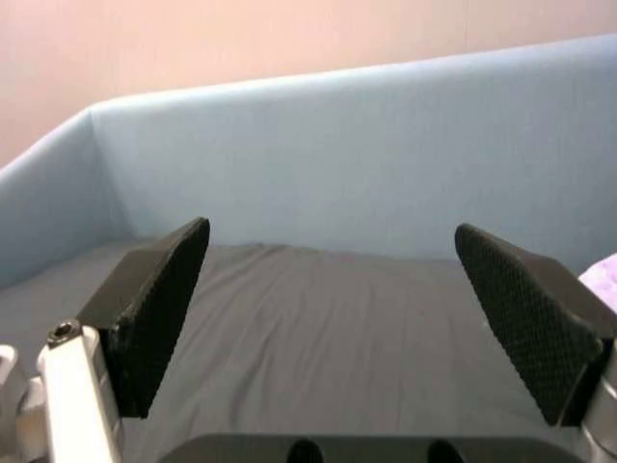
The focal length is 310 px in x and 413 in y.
Input: does the sofa at (336, 144) exceed 890 millimetres in distance from the camera
Return a boolean.
Output: False
Input: Looking at this photo, what's the depth of point (565, 206)? Report lengths in millimeters. Say it as you would aloud.
Output: Five hundred forty-three millimetres.
Input: Which one's nearer, point (86, 92) or point (204, 169)?
Output: Point (204, 169).
Input: Which lies at the greater depth: point (156, 210) or point (202, 374)?
Output: Point (156, 210).
Input: What distance is point (120, 363) from the camera at? Report lengths in millimeters. Say it as you would aloud.
Output: Seventy-five millimetres.
Input: Find the distance between point (492, 257) and the camera. Report lengths in millimeters. Say it as you would aloud.
Output: One hundred three millimetres.
